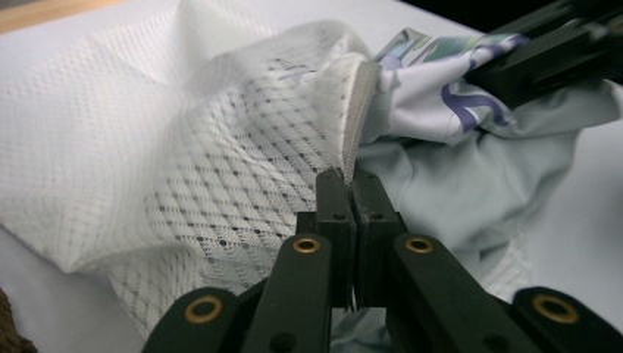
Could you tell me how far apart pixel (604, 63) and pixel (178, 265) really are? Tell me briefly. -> ~15.9 centimetres
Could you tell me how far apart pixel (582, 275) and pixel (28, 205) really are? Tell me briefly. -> ~31.8 centimetres
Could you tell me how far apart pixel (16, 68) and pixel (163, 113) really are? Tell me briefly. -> ~13.5 centimetres
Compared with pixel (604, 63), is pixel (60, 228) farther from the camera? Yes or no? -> yes
